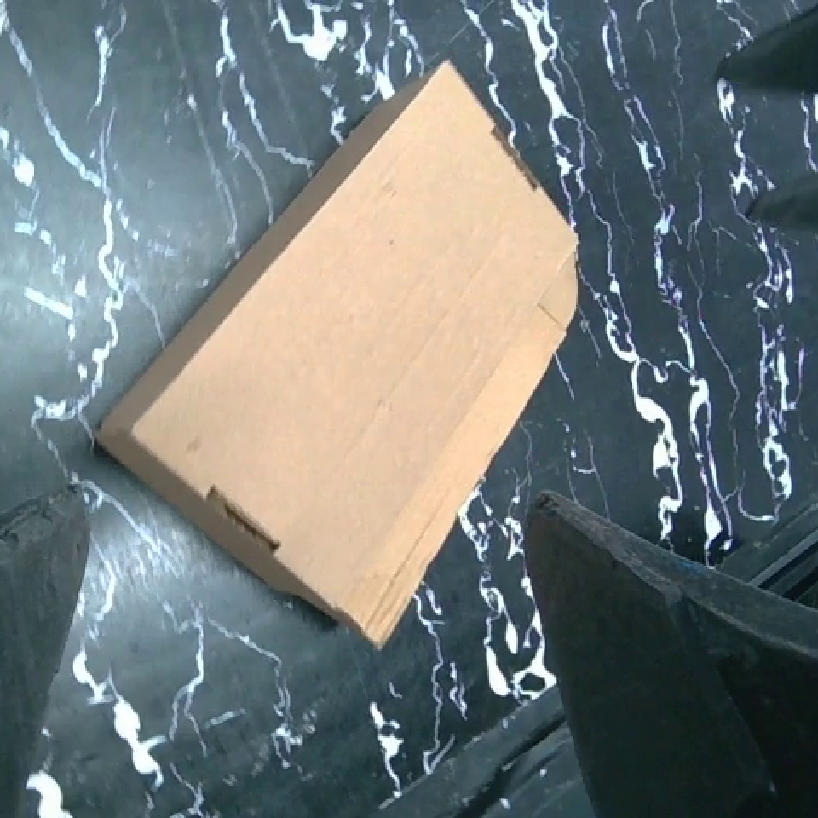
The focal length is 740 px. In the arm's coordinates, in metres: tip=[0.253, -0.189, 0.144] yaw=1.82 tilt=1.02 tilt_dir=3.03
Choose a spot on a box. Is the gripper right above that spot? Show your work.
Box: at (316, 418)
Going straight down, the gripper lands at: (155, 485)
Gap right in the picture ≈ 0.048 m
Gap up in the picture ≈ 0.022 m
Picture right, in the arm's axes = (cos(yaw), sin(yaw)) = (cos(1.82), sin(1.82)) = (-0.247, 0.969)
Picture up, in the arm's axes = (-sin(yaw), cos(yaw)) = (-0.969, -0.247)
Move = gap right × picture right + gap up × picture up = 0.048 × (-0.247, 0.969) + 0.022 × (-0.969, -0.247) = (-0.033, 0.041) m
Target = tip + move = (0.253, -0.189) + (-0.033, 0.041) = (0.220, -0.148) m
Length of the move = √((-0.033)² + 0.041²) = 0.053 m
Lined up (within 0.02 m)? 0.053 ≥ 0.02, so no
